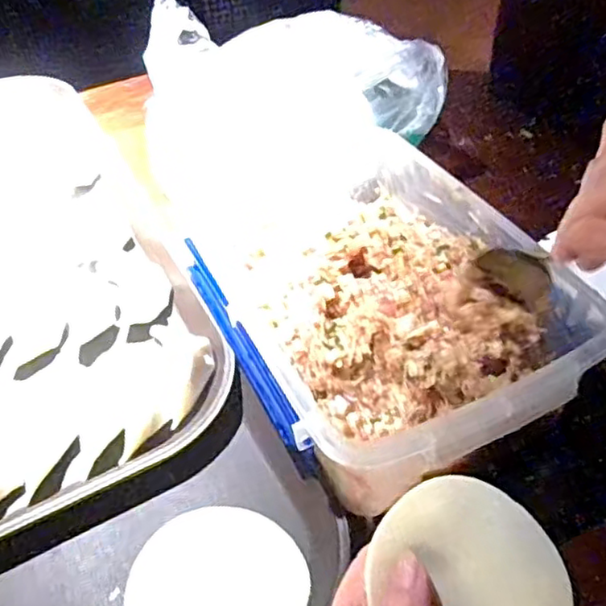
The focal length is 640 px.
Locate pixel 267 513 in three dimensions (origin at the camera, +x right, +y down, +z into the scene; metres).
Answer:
(-0.019, 0.112, 0.345)

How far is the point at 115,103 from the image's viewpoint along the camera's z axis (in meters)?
0.703

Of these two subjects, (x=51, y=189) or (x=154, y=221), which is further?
(x=51, y=189)

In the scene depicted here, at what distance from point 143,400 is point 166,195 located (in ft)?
0.642

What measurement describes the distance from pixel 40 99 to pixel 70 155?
9.8 centimetres

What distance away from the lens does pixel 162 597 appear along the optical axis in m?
0.317

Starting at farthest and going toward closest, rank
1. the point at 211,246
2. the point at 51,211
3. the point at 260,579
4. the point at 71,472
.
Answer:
1. the point at 51,211
2. the point at 211,246
3. the point at 71,472
4. the point at 260,579

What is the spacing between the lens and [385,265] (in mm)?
399

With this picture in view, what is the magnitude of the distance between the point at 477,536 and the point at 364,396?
0.107m

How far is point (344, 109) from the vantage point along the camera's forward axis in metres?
0.551

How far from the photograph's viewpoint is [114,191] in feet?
1.740

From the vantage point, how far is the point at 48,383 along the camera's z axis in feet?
1.312

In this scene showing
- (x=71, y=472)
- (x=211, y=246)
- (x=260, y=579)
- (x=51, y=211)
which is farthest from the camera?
(x=51, y=211)

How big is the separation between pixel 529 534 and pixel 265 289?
7.90 inches

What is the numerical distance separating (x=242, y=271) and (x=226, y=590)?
18.4 centimetres

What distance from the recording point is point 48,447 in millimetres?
367

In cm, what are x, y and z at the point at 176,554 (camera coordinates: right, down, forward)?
(-6.5, 13.0, 33.3)

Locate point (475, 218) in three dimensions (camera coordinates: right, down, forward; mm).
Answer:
(109, -54, 402)

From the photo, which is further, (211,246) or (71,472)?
(211,246)

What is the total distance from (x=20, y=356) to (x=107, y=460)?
0.347ft

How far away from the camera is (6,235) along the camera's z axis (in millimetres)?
502

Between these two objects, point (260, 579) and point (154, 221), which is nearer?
point (260, 579)

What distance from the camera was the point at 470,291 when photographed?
1.118 ft
